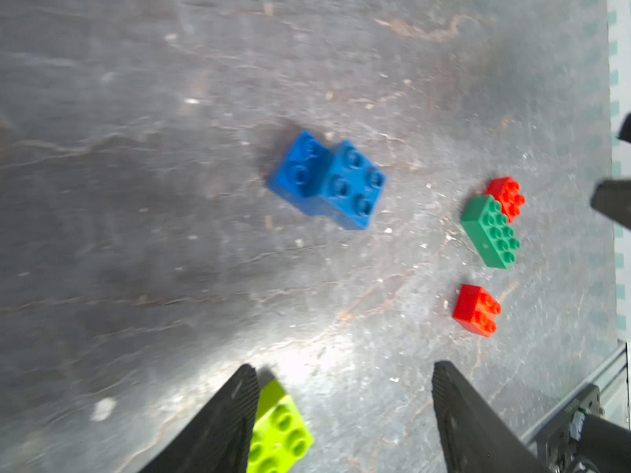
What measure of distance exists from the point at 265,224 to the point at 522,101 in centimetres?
34.4

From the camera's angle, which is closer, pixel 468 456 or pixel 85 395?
pixel 468 456

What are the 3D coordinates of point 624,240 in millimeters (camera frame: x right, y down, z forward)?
(615, 7, 465)

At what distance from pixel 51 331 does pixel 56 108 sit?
8.2 cm

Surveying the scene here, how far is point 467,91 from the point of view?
24.0cm

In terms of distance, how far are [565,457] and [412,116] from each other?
433 millimetres

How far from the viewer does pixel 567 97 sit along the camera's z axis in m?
0.357

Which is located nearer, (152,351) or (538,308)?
(152,351)

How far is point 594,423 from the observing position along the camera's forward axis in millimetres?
310

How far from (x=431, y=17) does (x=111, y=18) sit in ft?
0.750

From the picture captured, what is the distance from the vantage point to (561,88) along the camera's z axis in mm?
347

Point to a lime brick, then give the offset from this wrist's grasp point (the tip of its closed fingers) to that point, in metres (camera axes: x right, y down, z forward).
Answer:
[279,430], offset (-0.026, 0.039, 0.036)

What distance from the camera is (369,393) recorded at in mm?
183

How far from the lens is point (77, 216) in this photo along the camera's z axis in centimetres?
11.7

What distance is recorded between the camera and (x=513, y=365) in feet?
0.898

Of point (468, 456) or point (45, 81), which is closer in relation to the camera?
point (468, 456)

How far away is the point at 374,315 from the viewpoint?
18.5 centimetres

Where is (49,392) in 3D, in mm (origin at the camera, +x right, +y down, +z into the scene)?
(-101, 56, 113)
